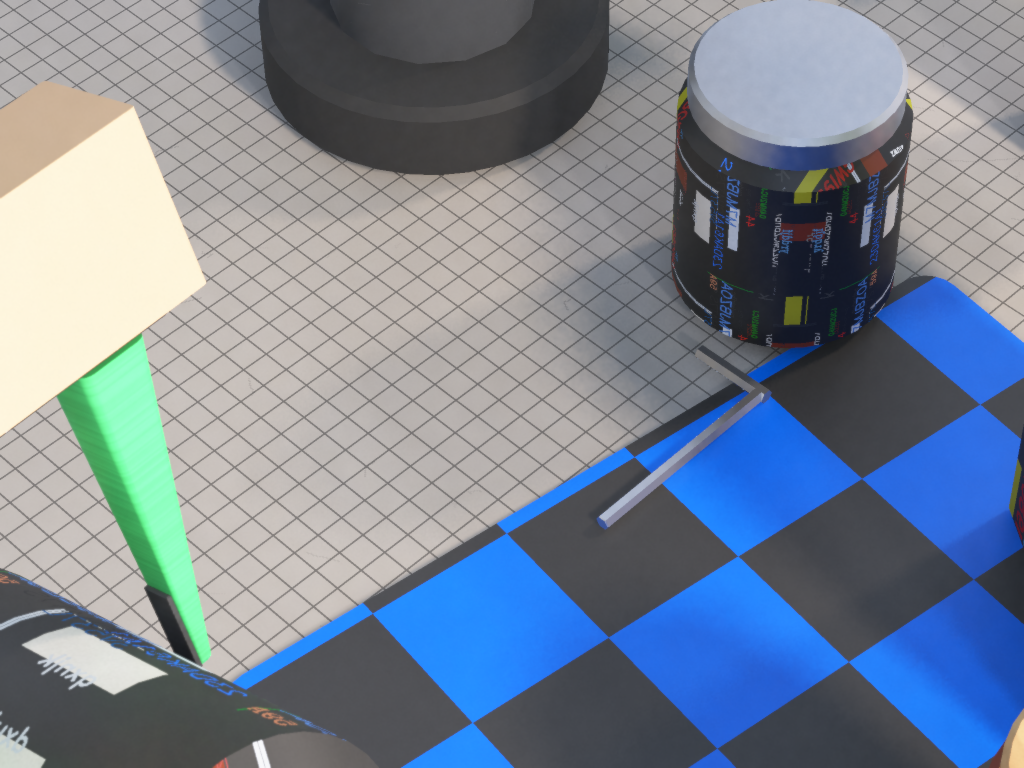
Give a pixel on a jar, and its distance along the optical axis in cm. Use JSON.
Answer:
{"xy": [790, 173], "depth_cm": 95.7}

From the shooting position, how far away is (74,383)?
61.8cm

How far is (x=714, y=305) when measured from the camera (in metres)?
1.013

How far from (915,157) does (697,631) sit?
0.809 feet

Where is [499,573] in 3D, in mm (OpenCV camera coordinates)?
(-4, 64, 956)

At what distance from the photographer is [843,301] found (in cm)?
100.3

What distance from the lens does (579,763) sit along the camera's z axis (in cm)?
90.4

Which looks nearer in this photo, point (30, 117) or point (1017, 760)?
point (30, 117)

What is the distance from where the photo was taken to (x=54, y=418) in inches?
39.66

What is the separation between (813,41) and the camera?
97.9 cm

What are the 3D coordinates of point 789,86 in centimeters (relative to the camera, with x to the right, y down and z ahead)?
(9.4, -10.1, 96.3)

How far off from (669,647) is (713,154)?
0.555ft

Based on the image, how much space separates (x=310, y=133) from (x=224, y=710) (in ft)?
1.693

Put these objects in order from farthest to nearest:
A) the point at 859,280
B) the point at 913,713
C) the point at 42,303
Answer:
the point at 859,280 → the point at 913,713 → the point at 42,303

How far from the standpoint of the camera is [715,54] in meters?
0.975

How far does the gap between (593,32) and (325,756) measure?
54.1 centimetres

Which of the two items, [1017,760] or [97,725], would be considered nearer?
[97,725]

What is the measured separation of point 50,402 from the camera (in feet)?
3.322
